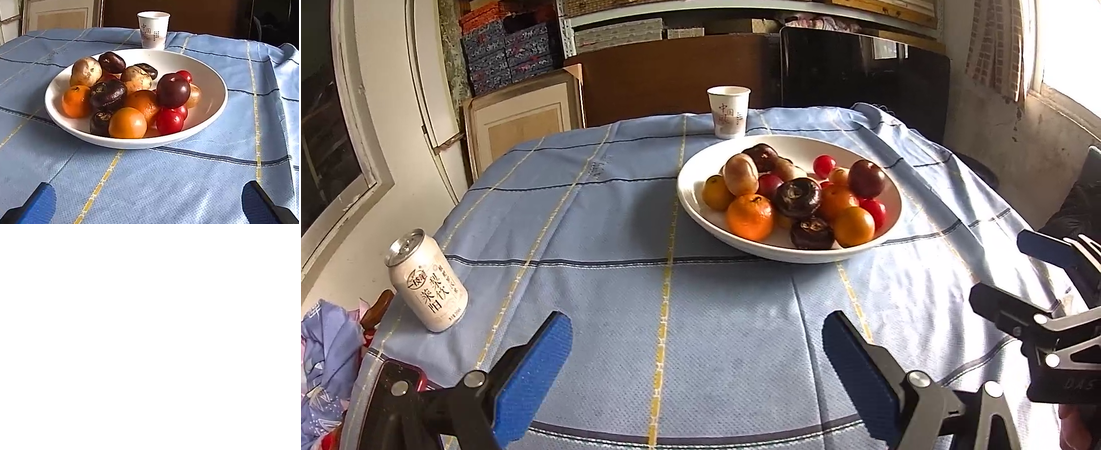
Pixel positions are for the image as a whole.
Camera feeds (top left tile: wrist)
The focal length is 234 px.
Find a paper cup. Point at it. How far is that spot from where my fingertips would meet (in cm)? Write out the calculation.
Where the fingertips would meet: pixel (151, 183), depth ≈ 12.9 cm
Paper cup: pixel (154, 30), depth ≈ 48.6 cm
Forward = object depth − fingertip depth = 48.6 − 12.9 = 35.7 cm
Right of the fingertips ≈ 0.9 cm
Down from the fingertips ≈ -23.0 cm
Distance = √(forward² + right² + down²) = √(35.7² + 0.9² + (-23.0)²) = 42.5 cm
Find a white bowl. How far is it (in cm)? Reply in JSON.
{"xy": [211, 84], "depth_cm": 34.5}
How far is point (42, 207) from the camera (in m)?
0.095
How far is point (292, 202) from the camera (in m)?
0.183
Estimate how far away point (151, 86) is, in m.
0.363
